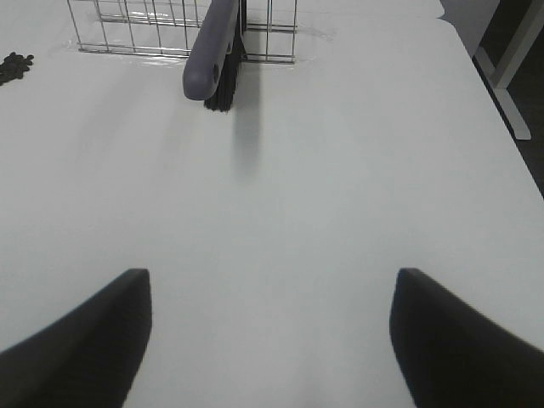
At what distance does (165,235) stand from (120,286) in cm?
31.1

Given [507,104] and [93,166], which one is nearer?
[93,166]

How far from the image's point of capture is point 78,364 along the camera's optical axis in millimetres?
77

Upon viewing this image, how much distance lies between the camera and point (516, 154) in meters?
0.494

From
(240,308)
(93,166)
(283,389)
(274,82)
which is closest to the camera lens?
(283,389)

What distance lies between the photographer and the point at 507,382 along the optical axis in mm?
69

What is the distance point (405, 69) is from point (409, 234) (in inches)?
11.16

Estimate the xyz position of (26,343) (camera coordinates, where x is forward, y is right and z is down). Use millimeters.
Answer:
(78, -45, 28)

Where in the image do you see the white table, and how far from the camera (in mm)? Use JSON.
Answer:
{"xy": [341, 179], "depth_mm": 460}

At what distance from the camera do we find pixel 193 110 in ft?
1.723

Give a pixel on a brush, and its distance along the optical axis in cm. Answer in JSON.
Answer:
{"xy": [210, 52], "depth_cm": 37.8}

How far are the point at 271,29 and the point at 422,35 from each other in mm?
231

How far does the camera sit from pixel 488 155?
49.1 centimetres

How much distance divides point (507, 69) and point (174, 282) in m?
1.472

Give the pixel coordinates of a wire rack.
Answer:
(127, 26)

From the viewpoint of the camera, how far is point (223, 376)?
12.76 inches

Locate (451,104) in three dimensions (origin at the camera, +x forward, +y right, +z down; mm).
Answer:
(549, 231, -109)

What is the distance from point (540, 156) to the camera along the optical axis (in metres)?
1.450

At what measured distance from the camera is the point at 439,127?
52.0cm

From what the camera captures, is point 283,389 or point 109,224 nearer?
point 283,389
